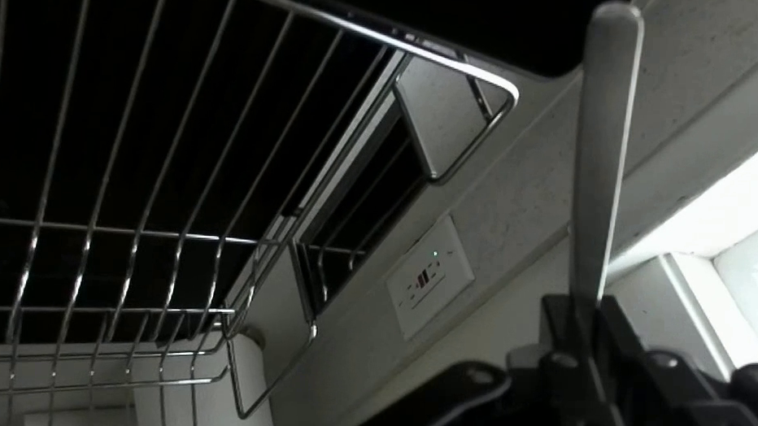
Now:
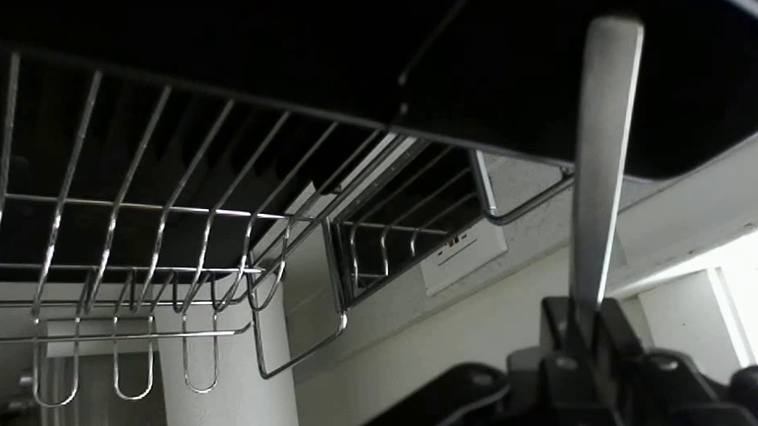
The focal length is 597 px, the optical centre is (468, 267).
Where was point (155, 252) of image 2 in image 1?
[127, 278]
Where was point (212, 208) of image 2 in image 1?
[181, 232]
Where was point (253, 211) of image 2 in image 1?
[221, 235]
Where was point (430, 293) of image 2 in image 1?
[407, 337]
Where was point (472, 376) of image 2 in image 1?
on the gripper
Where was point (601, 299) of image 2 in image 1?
on the gripper
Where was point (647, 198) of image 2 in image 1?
hidden
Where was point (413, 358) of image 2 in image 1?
hidden
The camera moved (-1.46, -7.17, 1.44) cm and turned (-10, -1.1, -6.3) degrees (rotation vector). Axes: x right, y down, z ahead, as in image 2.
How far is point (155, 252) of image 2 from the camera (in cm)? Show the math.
Same point in image 1: (127, 278)
Lens distortion: small
Corrected for the turn = (127, 278) rotated by (10, 1.1, 6.3) degrees = (143, 136)
Shift in y = 136 - 252 = -116 px
Pixels from centre = 136 - 267 = -131 px
Depth = (focal length × move down - pixels from centre × move ahead) / shift = (597 × (-7.17) - (-131) × 1.44) / (-116) = (-4280.49 - (-188.64)) / (-116) = -4091.85 / (-116) = 35.3 cm
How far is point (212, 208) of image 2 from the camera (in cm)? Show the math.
Same point in image 1: (181, 232)
Lens distortion: small
Corrected for the turn = (181, 232) rotated by (10, 1.1, 6.3) degrees = (198, 94)
Shift in y = 94 - 208 = -114 px
Pixels from centre = 94 - 267 = -173 px
Depth = (focal length × move down - pixels from centre × move ahead) / shift = (597 × (-7.17) - (-173) × 1.44) / (-114) = (-4280.49 - (-249.12)) / (-114) = -4031.37 / (-114) = 35.4 cm
